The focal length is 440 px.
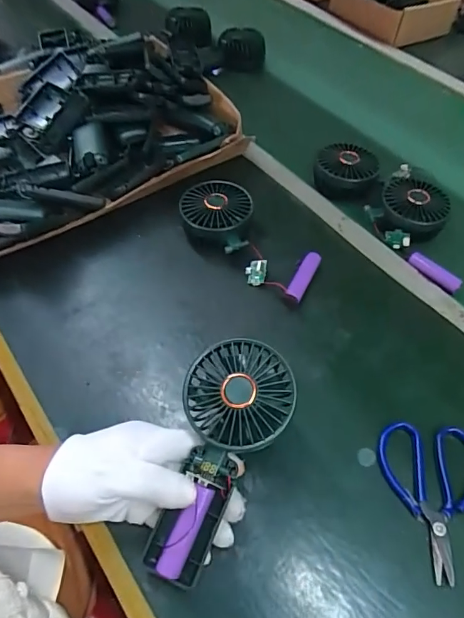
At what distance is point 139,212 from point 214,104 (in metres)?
0.20

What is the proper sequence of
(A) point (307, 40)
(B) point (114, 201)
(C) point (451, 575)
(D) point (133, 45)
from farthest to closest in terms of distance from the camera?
(A) point (307, 40), (D) point (133, 45), (B) point (114, 201), (C) point (451, 575)

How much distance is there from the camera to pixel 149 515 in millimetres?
347

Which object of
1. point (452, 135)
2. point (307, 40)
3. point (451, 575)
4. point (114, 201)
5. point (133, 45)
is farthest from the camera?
point (307, 40)

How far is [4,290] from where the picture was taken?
0.51 meters

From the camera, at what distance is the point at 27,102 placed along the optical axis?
67.8 cm

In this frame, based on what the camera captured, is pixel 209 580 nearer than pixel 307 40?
Yes

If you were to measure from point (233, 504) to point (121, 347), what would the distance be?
0.21 meters

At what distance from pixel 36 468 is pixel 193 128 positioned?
496mm

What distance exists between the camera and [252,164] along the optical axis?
2.023ft

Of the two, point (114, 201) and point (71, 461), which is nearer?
point (71, 461)

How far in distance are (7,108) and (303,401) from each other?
2.021 ft

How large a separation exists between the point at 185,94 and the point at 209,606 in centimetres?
63.2

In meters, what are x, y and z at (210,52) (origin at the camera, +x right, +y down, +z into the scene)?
(-0.038, -0.454, 0.791)

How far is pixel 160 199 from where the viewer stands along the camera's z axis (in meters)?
0.59

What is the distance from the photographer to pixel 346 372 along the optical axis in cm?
43.5

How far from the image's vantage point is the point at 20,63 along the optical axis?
69.3cm

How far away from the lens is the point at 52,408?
0.42 m

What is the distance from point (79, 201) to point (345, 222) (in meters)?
0.33

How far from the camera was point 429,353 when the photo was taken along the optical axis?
1.449 ft

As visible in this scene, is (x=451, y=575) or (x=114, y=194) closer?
(x=451, y=575)

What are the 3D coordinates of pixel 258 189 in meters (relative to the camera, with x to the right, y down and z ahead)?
(0.036, -0.158, 0.585)

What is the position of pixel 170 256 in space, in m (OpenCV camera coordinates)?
(-0.075, -0.064, 0.541)
